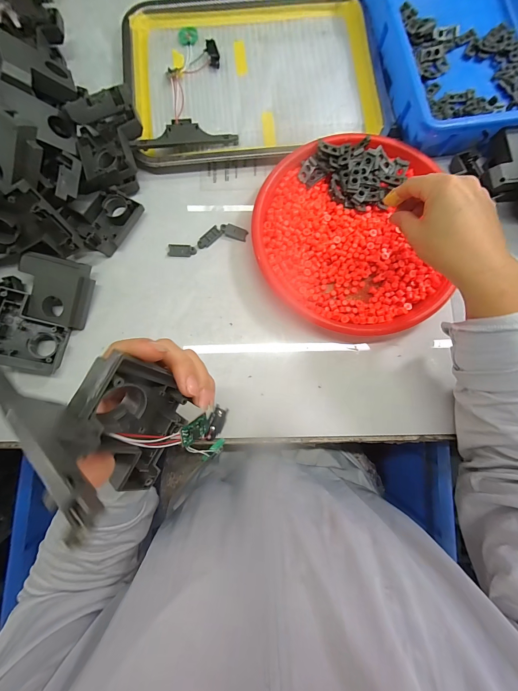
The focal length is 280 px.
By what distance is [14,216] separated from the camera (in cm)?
29.5

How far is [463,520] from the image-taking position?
26.8cm

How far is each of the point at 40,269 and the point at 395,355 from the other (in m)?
0.427

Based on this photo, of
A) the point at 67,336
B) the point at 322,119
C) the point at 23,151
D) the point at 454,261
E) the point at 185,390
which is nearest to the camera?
the point at 185,390

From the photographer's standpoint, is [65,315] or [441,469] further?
[441,469]

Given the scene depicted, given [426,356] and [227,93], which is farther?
[227,93]

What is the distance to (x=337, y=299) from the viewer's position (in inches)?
13.58

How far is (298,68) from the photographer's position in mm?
399

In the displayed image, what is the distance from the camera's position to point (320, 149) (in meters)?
0.347

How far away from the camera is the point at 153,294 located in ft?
1.169

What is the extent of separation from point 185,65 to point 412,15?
33.7 centimetres

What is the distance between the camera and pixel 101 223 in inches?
14.20

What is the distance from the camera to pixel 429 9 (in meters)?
0.418

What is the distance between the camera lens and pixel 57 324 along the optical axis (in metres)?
0.317

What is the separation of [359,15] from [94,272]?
0.529 m

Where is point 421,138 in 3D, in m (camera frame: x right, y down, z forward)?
(0.204, -0.260, 0.349)

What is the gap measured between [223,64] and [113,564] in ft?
2.095

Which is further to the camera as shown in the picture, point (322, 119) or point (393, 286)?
point (322, 119)

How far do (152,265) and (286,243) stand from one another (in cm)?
17.3

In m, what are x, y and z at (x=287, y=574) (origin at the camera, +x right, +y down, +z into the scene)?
(0.019, 0.151, 0.183)

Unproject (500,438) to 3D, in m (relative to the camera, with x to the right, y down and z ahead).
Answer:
(0.217, 0.083, 0.250)

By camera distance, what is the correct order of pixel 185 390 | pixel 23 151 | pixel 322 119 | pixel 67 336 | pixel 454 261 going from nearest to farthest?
pixel 185 390 → pixel 454 261 → pixel 23 151 → pixel 67 336 → pixel 322 119

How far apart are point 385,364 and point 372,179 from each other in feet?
0.753
